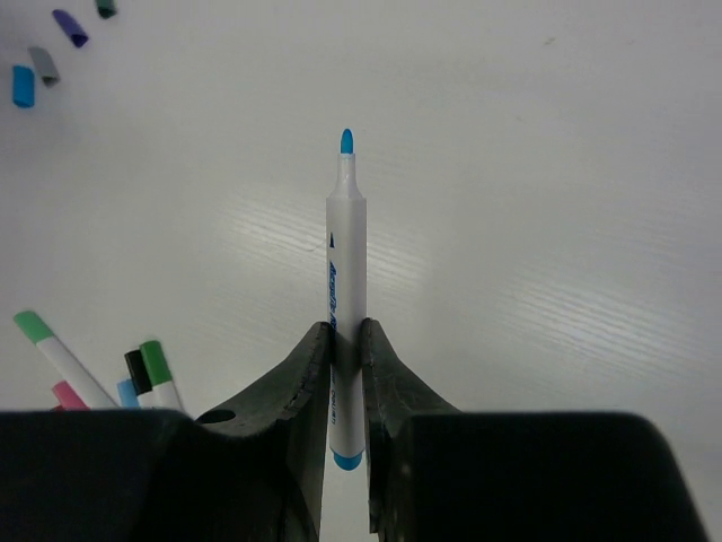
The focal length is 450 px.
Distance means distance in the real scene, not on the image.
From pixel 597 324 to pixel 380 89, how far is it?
0.634ft

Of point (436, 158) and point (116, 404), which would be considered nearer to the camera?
point (436, 158)

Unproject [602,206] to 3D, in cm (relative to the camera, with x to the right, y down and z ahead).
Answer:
(13.7, -3.9, 25.2)

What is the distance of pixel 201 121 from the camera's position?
31.1cm

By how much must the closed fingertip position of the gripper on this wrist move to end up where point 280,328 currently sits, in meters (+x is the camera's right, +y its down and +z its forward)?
(-0.047, 0.015, 0.135)

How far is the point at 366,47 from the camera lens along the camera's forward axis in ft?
0.955

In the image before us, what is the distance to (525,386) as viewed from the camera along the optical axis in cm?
25.1

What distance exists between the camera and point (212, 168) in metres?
0.305

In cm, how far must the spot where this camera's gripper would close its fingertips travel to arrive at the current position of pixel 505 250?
14.6

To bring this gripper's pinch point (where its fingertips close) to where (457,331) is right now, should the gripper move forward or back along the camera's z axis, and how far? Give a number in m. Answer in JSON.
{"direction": "forward", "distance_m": 0.113}

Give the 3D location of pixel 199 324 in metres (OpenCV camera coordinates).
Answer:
(-0.109, 0.033, 0.296)

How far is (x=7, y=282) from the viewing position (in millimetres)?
331

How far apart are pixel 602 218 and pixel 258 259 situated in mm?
209

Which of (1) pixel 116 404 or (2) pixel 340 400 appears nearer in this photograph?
(2) pixel 340 400

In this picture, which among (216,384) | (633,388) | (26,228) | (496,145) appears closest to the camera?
(633,388)

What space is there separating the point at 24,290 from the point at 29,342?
3.9cm

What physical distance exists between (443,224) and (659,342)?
13.4 centimetres

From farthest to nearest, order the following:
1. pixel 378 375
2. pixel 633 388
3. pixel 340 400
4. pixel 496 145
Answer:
pixel 496 145 > pixel 633 388 > pixel 340 400 > pixel 378 375

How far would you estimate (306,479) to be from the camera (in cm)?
8.3

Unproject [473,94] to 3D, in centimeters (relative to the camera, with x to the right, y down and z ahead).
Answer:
(6.8, -11.1, 27.4)

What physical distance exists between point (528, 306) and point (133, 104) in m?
0.307

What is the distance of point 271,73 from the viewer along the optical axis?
0.303 meters

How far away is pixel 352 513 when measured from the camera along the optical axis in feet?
0.864

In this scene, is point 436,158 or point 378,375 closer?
point 378,375

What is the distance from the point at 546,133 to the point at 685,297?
11.9 cm

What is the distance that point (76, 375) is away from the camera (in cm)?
30.9

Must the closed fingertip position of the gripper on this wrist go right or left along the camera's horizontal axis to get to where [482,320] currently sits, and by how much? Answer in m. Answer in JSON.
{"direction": "right", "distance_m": 0.075}
